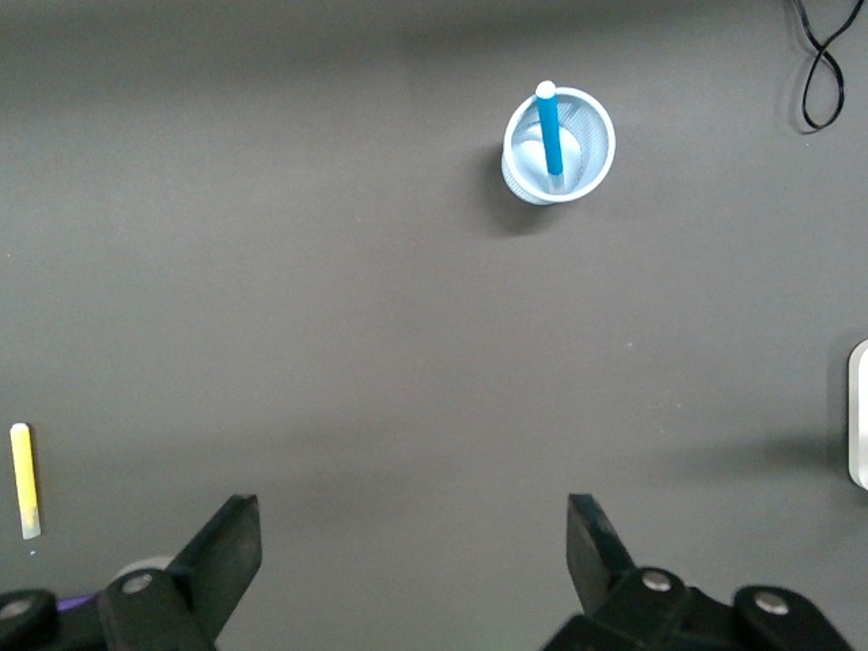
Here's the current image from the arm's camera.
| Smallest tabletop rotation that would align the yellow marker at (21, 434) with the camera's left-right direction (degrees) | 89 degrees |
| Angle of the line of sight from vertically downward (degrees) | 8 degrees |
